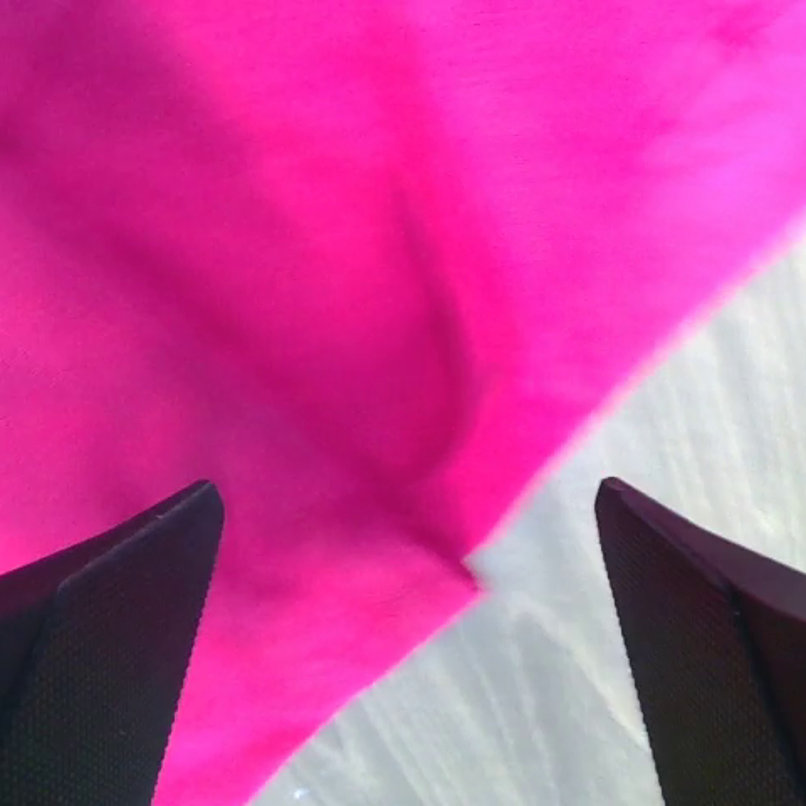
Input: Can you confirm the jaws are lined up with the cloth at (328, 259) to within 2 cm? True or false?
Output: false
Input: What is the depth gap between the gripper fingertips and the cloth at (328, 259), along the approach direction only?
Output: 4.9 cm
